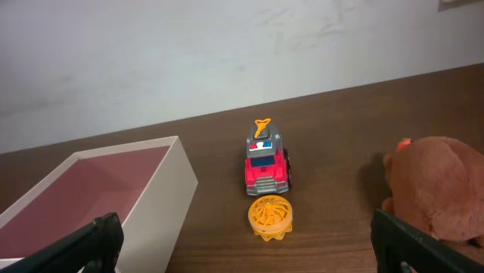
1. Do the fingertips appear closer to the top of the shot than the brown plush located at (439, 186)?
No.
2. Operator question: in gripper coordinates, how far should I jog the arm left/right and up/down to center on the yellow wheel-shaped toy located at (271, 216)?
Move 3.6cm right and 12.8cm down.
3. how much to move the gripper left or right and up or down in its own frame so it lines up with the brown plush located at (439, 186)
It's 16.9cm right and 5.4cm down in the gripper's frame.
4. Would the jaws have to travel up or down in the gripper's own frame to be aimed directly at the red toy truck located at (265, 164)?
You'd move down.
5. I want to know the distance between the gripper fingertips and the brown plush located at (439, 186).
I'd put it at 20.4cm.
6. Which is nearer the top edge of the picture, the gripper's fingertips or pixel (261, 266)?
The gripper's fingertips are nearer the top of the picture than pixel (261, 266).
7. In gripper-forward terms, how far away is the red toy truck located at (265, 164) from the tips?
About 20.8cm.
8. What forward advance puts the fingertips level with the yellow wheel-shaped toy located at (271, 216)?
I'd say 14.5cm.
